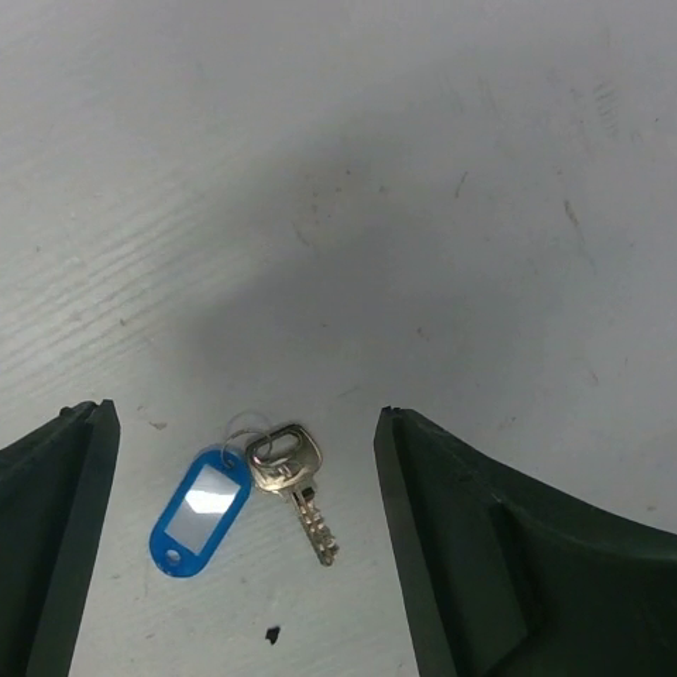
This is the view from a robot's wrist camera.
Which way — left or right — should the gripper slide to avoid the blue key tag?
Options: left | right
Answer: right
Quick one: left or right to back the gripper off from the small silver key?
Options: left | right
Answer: left
